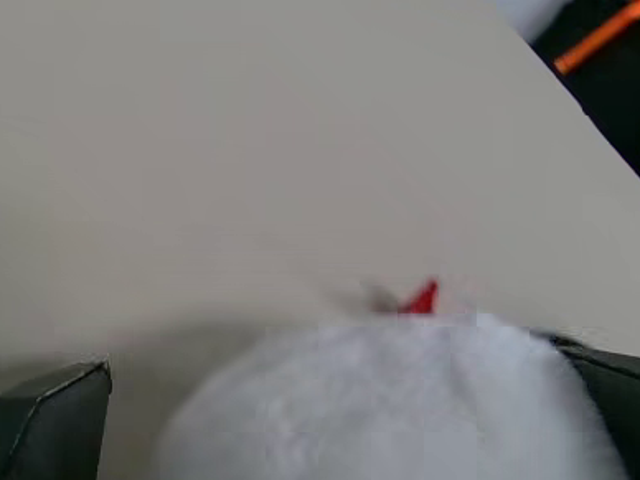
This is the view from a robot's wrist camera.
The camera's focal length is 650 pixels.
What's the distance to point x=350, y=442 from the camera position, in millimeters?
About 76 mm

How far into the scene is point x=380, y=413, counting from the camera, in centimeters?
About 8.0 cm

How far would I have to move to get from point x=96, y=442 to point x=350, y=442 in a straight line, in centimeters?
About 3.5 cm

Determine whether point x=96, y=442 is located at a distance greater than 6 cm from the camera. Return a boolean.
True

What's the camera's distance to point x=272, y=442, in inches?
About 2.9 in

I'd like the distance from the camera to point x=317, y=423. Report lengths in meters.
About 0.078 m

